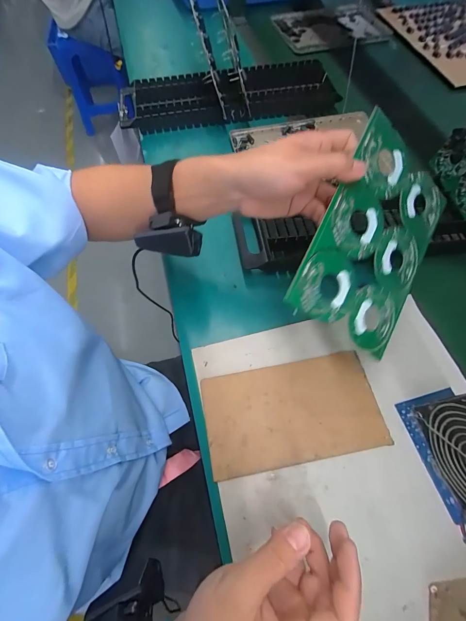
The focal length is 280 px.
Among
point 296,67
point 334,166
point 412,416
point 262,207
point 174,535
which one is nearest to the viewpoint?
point 334,166

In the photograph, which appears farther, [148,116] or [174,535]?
[148,116]

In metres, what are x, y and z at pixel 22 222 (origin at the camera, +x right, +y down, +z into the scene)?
(-0.196, -0.082, 0.263)

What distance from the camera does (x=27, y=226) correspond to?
267 millimetres

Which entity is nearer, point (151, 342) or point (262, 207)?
point (262, 207)

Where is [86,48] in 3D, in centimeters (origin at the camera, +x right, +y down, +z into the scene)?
(-71.9, -128.5, 138.2)

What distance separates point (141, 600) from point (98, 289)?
0.57 meters

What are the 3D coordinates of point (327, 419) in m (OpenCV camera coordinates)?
(0.111, 0.127, 0.329)

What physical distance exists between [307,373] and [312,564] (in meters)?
0.18

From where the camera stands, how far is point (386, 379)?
1.148 ft

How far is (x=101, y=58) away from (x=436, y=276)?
1805 millimetres

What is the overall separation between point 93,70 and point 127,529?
6.874 ft

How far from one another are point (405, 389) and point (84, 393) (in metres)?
0.38

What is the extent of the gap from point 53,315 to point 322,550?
0.33 m

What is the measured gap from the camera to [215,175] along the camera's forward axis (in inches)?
10.36

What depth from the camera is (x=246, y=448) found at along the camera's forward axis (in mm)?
316

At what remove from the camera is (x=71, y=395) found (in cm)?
29.4

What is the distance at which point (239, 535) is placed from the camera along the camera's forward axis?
281 mm

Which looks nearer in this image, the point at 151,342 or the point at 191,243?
the point at 191,243

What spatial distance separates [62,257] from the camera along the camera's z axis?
320 millimetres

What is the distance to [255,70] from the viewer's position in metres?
0.61

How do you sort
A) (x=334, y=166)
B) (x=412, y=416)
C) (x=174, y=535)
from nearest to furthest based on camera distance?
(x=334, y=166) → (x=412, y=416) → (x=174, y=535)

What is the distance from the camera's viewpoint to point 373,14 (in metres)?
0.77
